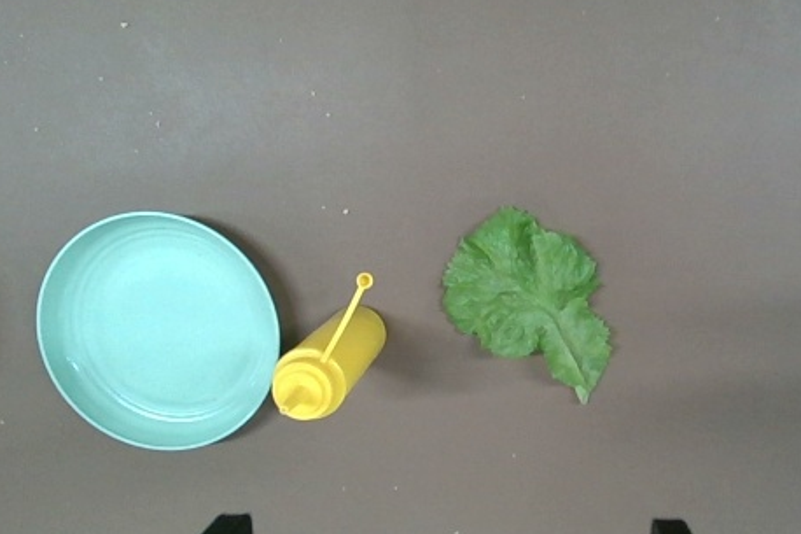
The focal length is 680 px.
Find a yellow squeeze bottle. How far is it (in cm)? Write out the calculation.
Location: (326, 365)
Opposite edges: (313, 332), (359, 375)
Size in pixels = √((359 − 313)² + (375 − 332)²) = 63 px
True size ≈ 4.2 cm
Depth = focal length × true size ÷ size in pixels = 680 × 4.2 ÷ 63 = 45.3 cm
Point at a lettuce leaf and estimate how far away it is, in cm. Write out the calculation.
Location: (520, 281)
Opposite edges: (454, 252), (609, 338)
Size in pixels = √((609 − 454)² + (338 − 252)²) = 177 px
True size ≈ 14.3 cm
Depth = focal length × true size ÷ size in pixels = 680 × 14.3 ÷ 177 = 54.9 cm
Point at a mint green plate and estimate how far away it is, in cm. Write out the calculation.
Location: (158, 330)
Opposite edges: (37, 330), (278, 330)
Size in pixels = 278 − 37 = 241 px
True size ≈ 19.8 cm
Depth = focal length × true size ÷ size in pixels = 680 × 19.8 ÷ 241 = 55.9 cm
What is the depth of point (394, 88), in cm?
52.9
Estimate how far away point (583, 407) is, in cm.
57.2
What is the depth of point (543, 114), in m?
0.531
